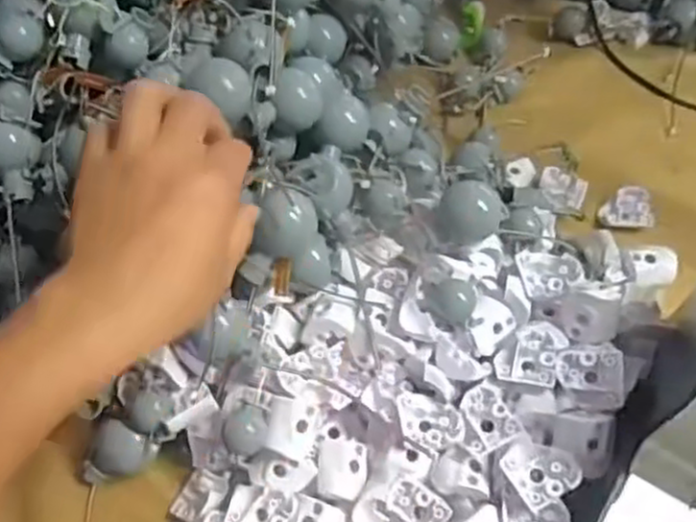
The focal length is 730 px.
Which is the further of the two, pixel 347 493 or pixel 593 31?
pixel 593 31

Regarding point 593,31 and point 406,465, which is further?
point 593,31

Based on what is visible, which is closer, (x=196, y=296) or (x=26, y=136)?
(x=196, y=296)

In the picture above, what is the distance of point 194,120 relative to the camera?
0.323 meters

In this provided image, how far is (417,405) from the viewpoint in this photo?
0.408 meters

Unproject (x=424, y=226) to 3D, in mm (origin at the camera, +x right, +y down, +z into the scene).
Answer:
(45, -20, 446)

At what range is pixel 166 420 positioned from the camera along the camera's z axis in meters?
0.383

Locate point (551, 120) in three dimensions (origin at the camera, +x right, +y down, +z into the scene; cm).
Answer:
(15.7, -11.0, 59.8)

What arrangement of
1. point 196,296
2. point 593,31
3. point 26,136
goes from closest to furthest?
point 196,296, point 26,136, point 593,31

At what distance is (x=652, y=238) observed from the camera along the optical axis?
0.546m

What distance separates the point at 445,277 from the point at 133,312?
0.194 metres

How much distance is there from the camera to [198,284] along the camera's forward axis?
30.6 cm

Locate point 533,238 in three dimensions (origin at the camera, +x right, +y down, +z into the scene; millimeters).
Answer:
(113, -14, 472)

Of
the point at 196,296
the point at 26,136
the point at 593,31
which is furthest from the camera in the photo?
the point at 593,31

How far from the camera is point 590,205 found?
56.2cm

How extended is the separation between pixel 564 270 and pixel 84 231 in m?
0.279

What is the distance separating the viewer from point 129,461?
0.401 m

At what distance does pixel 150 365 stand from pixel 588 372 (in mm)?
238

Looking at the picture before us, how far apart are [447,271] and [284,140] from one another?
12.8 centimetres

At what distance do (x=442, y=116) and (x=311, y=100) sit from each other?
187mm

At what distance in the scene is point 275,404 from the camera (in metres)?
0.393

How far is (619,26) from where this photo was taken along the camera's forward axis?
2.174ft

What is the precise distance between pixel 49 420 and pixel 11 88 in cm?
22.2
